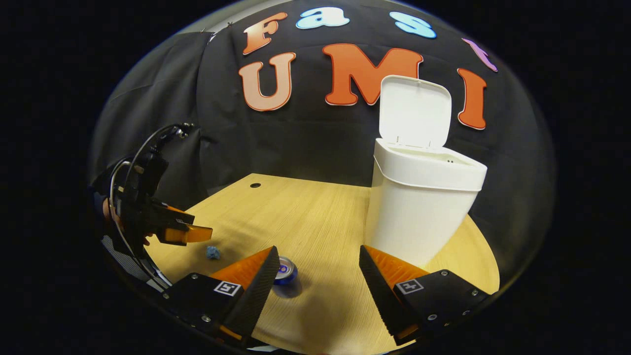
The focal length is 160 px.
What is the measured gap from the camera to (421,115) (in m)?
0.29

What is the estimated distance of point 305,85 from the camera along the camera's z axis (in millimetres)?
482

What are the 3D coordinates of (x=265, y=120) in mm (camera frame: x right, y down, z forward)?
(-223, -308, 624)

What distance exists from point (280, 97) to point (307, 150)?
28.2 centimetres

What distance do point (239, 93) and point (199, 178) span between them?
546mm

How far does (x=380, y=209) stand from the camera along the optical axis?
0.24 metres

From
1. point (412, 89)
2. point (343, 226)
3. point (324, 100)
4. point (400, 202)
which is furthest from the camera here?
point (324, 100)

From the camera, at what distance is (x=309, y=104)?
0.53 meters

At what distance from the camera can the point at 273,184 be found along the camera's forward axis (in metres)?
0.71

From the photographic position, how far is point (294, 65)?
0.43 m

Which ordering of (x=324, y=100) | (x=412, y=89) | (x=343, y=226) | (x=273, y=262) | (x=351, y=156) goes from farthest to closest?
1. (x=351, y=156)
2. (x=324, y=100)
3. (x=343, y=226)
4. (x=412, y=89)
5. (x=273, y=262)

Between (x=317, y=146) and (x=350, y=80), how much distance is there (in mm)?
332

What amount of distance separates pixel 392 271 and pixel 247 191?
656mm

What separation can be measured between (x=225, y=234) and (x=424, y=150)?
580 millimetres

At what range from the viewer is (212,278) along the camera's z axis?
0.07 metres

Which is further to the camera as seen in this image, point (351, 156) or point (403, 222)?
point (351, 156)

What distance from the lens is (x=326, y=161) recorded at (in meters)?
0.67

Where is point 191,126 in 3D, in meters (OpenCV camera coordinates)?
(-0.625, -0.316, 0.556)

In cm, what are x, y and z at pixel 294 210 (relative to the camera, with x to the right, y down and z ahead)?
(-7.3, 10.8, 51.4)

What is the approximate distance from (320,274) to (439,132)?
18.56 inches

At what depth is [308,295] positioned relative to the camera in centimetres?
22.5

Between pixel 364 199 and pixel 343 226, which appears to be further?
pixel 364 199

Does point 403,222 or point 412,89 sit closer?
point 403,222
